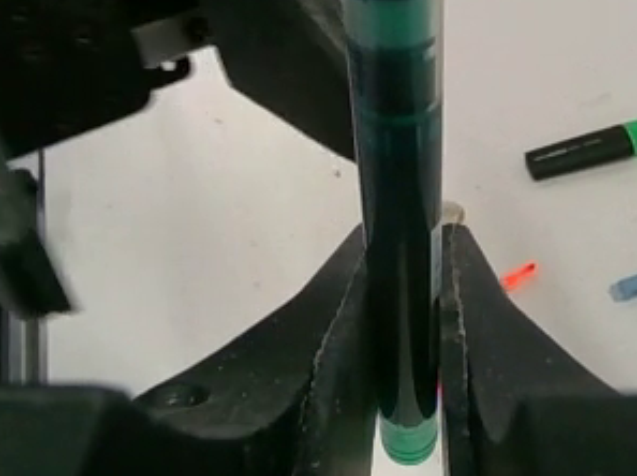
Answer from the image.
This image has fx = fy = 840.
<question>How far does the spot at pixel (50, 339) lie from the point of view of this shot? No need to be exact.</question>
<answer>About 57 cm</answer>
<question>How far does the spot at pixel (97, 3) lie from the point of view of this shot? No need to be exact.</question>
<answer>About 17 cm</answer>
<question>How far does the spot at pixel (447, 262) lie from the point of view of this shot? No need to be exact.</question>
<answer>About 12 cm</answer>
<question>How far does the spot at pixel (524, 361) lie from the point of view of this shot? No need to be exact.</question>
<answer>About 9 cm</answer>
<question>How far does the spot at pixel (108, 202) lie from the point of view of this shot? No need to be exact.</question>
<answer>About 64 cm</answer>
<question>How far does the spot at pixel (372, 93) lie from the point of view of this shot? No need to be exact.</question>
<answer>About 8 cm</answer>
